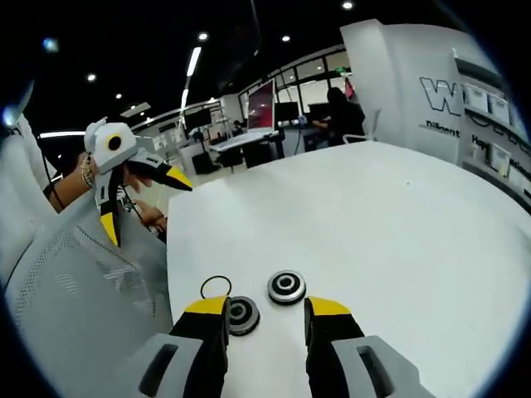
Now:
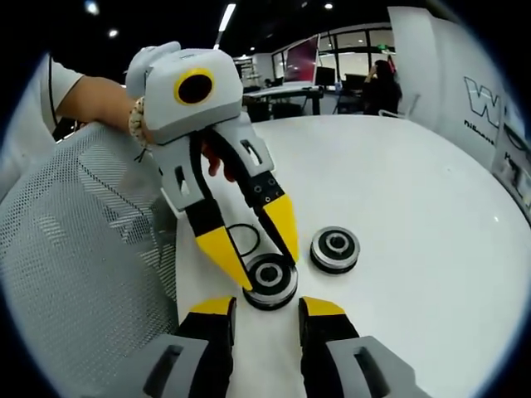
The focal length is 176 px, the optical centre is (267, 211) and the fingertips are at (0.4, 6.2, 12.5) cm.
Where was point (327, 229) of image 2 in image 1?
[279, 273]
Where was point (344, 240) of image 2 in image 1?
[291, 279]
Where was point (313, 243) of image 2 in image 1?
[268, 286]
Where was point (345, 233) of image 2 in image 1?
[292, 274]
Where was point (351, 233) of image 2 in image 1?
[298, 273]
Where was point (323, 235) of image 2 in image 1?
[274, 279]
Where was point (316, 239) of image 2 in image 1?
[270, 282]
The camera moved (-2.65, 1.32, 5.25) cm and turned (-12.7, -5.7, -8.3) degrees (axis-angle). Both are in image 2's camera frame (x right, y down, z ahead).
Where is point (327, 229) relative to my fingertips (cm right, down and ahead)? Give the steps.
Same point in image 1: (279, 273)
Lens distortion: too large to triangulate
Estimated depth ≈ 14.7 cm
Right of the camera ≈ 5.2 cm
Down from the camera ≈ 1.6 cm
Offset = (right, down, depth) − fingertips = (5.2, 1.6, 14.7) − (0.4, 6.2, 12.5) = (4.8, -4.6, 2.2) cm
Between the fingers? no
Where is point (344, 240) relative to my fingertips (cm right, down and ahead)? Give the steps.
Same point in image 1: (291, 279)
Lens distortion: too large to triangulate
Estimated depth ≈ 13.2 cm
Right of the camera ≈ 6.3 cm
Down from the camera ≈ 2.3 cm
Offset = (right, down, depth) − fingertips = (6.3, 2.3, 13.2) − (0.4, 6.2, 12.5) = (5.9, -3.9, 0.7) cm
Between the fingers? no
